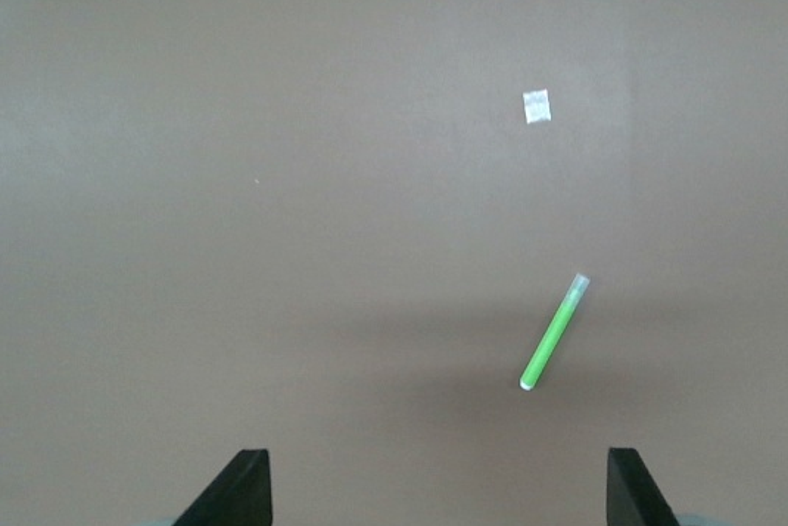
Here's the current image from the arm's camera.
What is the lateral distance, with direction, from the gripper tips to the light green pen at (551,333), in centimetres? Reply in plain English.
Laterally, the light green pen at (551,333) lies away from the gripper tips by 8.6 cm to the right.
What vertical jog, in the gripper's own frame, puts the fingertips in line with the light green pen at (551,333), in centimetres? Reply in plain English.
In the end effector's frame, the vertical correction needed to align with the light green pen at (551,333) is 6.4 cm down.
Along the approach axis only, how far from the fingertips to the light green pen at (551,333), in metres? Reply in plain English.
Ignoring sideways offset, the light green pen at (551,333) is ahead of the fingertips along the tool axis by 0.410 m.
